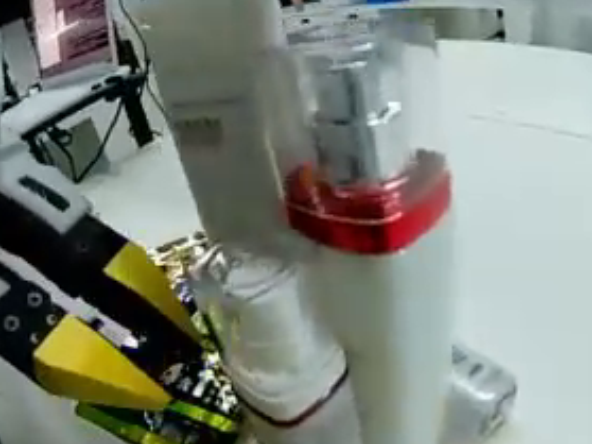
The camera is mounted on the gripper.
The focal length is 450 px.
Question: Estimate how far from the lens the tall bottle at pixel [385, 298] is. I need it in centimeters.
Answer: ~10.7 cm

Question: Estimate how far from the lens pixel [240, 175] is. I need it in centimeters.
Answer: ~13.1 cm

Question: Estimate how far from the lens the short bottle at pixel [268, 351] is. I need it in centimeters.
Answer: ~10.4 cm

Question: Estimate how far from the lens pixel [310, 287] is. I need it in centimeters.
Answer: ~10.8 cm

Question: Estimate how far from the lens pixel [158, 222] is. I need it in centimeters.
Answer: ~42.3 cm

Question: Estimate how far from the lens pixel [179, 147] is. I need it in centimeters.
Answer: ~14.6 cm

